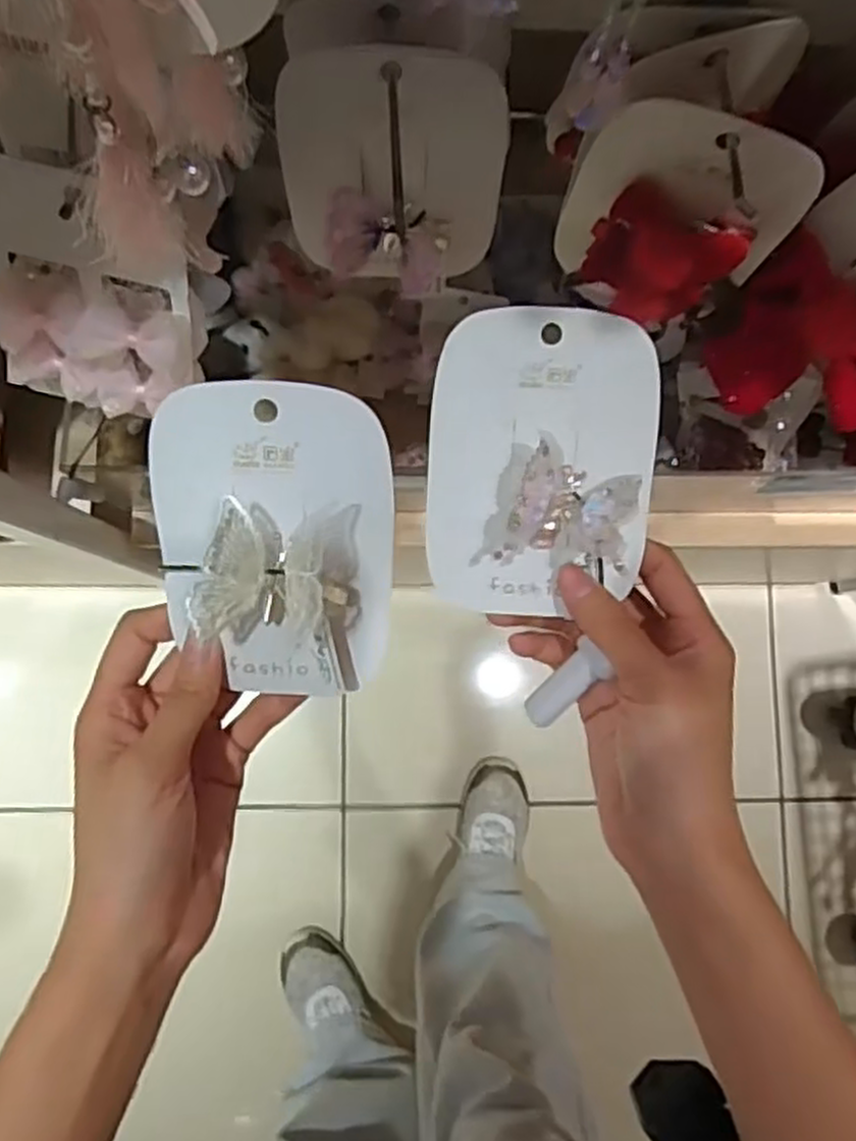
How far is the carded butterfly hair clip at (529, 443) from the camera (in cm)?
29.7
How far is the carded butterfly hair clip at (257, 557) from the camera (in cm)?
27.4
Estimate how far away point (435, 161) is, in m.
0.30
